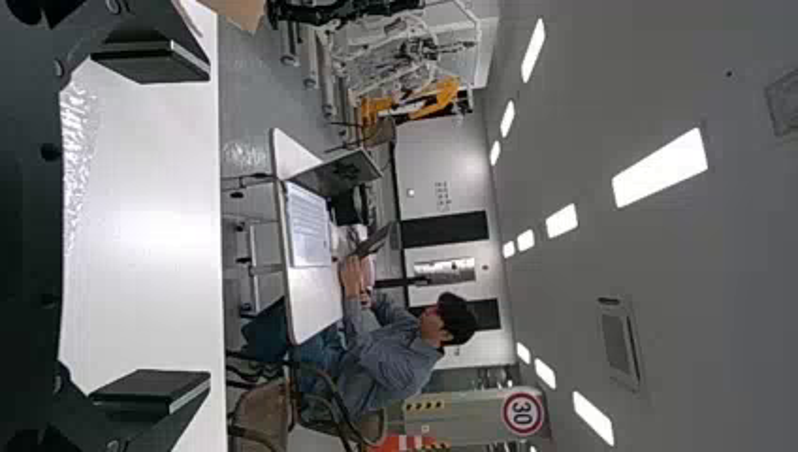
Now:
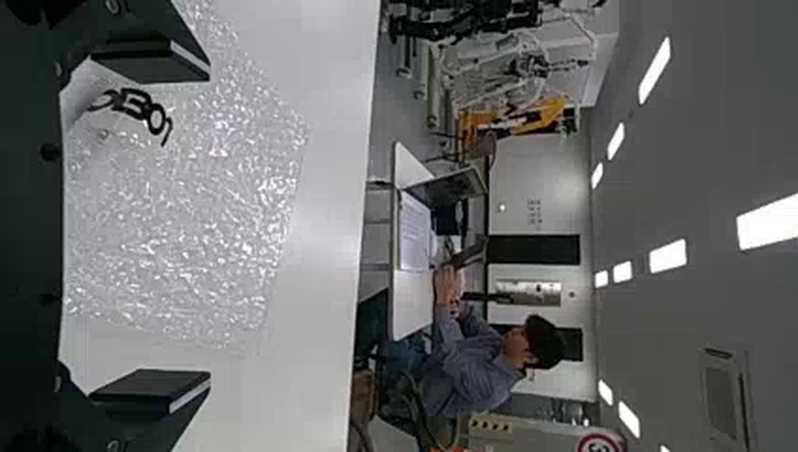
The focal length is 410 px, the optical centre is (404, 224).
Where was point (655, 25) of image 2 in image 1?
[530, 6]
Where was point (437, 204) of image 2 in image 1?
[333, 192]
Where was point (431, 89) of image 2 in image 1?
[323, 77]
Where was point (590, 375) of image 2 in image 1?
[508, 340]
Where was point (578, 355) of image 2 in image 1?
[495, 323]
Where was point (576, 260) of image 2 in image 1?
[485, 235]
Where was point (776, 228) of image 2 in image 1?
[643, 185]
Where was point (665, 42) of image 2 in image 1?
[539, 22]
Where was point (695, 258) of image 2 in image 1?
[583, 220]
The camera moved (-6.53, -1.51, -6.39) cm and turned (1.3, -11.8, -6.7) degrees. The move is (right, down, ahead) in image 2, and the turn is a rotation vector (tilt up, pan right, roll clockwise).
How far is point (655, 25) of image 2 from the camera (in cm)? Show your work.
Match in image 1: (530, 6)
Lens distortion: small
With the camera's turn undone = (530, 6) rotated by (-1.3, 11.8, 6.7) degrees = (655, 20)
Parallax in y = 20 - 25 = -5 px, too small to triangulate
Depth by eye ≈ 480.2 cm
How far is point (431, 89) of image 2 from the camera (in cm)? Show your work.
Match in image 1: (323, 77)
Lens distortion: small
With the camera's turn undone = (323, 77) rotated by (-1.3, 11.8, 6.7) degrees = (425, 86)
Parallax in x = 425 - 431 = -6 px, too small to triangulate
Depth by eye ≈ 452.2 cm
